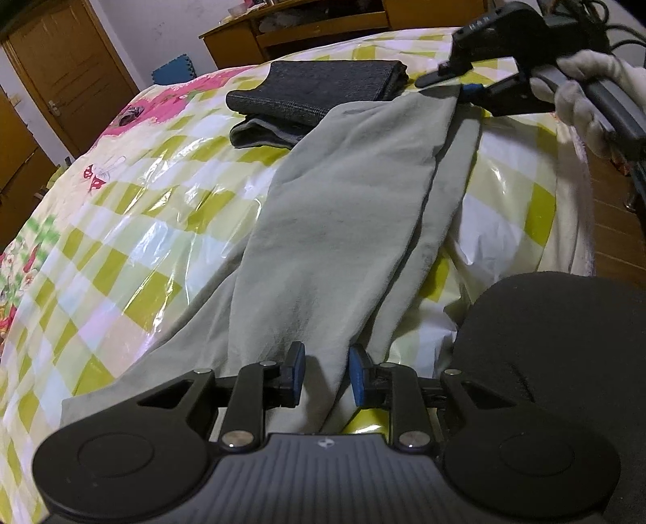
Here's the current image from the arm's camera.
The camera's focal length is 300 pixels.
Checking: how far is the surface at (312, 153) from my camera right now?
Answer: Approx. 21.1 centimeters.
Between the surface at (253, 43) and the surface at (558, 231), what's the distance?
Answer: Approx. 152.8 centimeters.
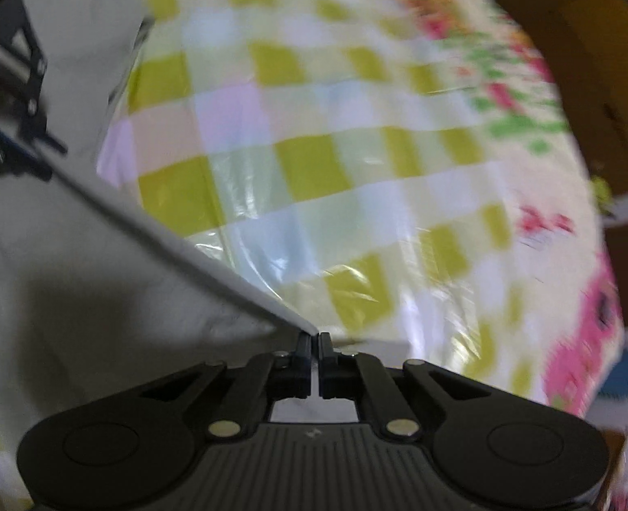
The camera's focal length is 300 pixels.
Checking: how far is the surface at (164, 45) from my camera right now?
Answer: Approx. 19.0 centimeters.
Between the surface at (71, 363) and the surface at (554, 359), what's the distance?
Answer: Approx. 63.5 centimeters.
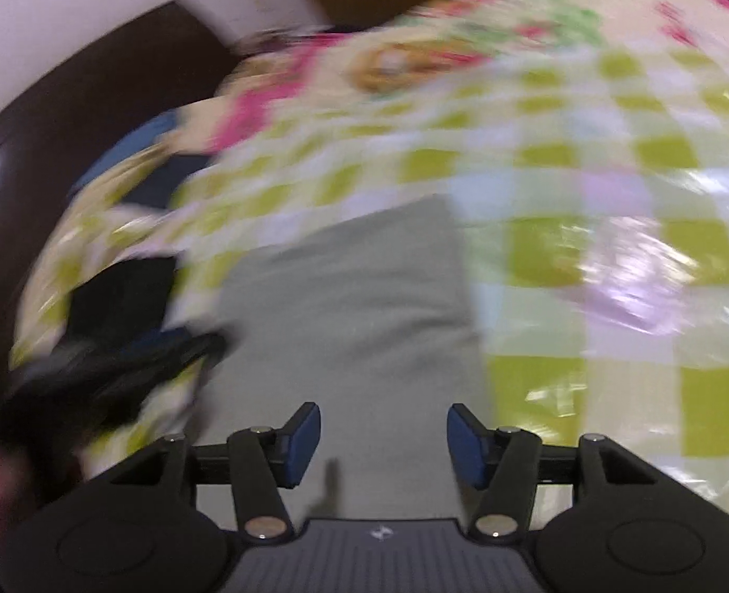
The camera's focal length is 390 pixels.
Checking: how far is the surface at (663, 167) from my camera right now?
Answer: Approx. 24.7 centimeters.
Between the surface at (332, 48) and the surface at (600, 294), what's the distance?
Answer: Approx. 113.4 centimeters.
